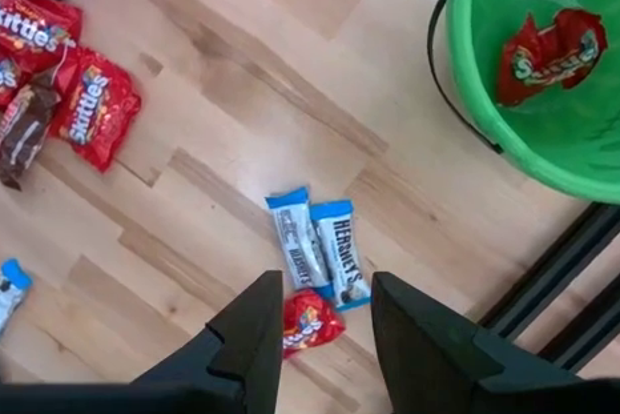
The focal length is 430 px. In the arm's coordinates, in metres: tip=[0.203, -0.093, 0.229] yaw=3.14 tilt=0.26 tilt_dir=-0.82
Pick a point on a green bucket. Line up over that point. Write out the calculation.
Green bucket: at (592, 105)
Going straight down, the gripper lands at: (365, 195)
Offset right in the picture ≈ 0.155 m
Offset up in the picture ≈ 0.066 m
Picture right, in the arm's axes = (cos(yaw), sin(yaw)) = (cos(3.14), sin(3.14)) = (-1.000, 0.002)
Picture up, in the arm's axes = (-sin(yaw), cos(yaw)) = (-0.002, -1.000)
Move = offset right · picture right + offset up · picture up = 0.155 · (-1.000, 0.002) + 0.066 · (-0.002, -1.000) = (-0.155, -0.066) m
New position = tip + move = (0.203, -0.093) + (-0.155, -0.066) = (0.048, -0.159) m
Distance to move = √((-0.155)² + (-0.066)²) = 0.168 m
Already lined up (within 0.02 m)? 0.168 ≥ 0.02, so no
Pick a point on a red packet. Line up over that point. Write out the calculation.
Red packet: at (310, 324)
Going straight down, the gripper lands at: (365, 195)
Offset right in the picture ≈ -0.038 m
Offset up in the picture ≈ -0.100 m
Picture right, in the arm's axes = (cos(yaw), sin(yaw)) = (cos(3.14), sin(3.14)) = (-1.000, 0.002)
Picture up, in the arm's axes = (-sin(yaw), cos(yaw)) = (-0.002, -1.000)
Move = offset right · picture right + offset up · picture up = -0.038 · (-1.000, 0.002) + (-0.100) · (-0.002, -1.000) = (0.038, 0.100) m
New position = tip + move = (0.203, -0.093) + (0.038, 0.100) = (0.241, 0.007) m
Distance to move = √(0.038² + 0.100²) = 0.107 m
Already lined up (within 0.02 m)? 0.107 ≥ 0.02, so no
